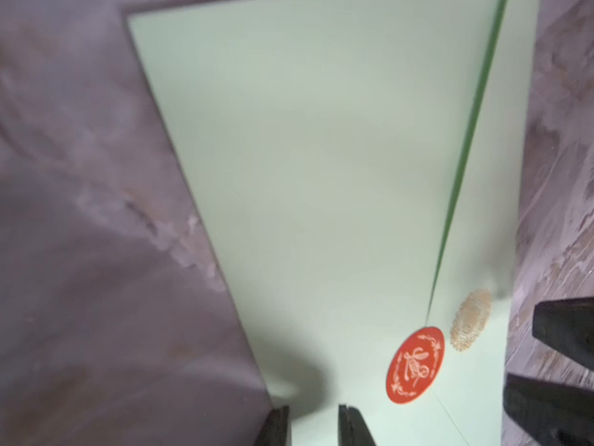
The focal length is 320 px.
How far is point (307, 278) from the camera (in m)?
0.085
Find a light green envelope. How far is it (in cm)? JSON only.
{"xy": [316, 88], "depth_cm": 7.1}
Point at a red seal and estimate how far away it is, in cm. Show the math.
Location: (415, 363)
Edge pixels: (397, 403), (432, 327)
Apparent span = sqrt((432 - 397)**2 + (403 - 327)**2) = 84 px
Actual span ~ 3.1 cm
Distance = focal length * actual span / apparent span = 320 * 3.1 / 84 = 11.8 cm
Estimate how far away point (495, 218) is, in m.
0.125
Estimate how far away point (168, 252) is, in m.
0.065
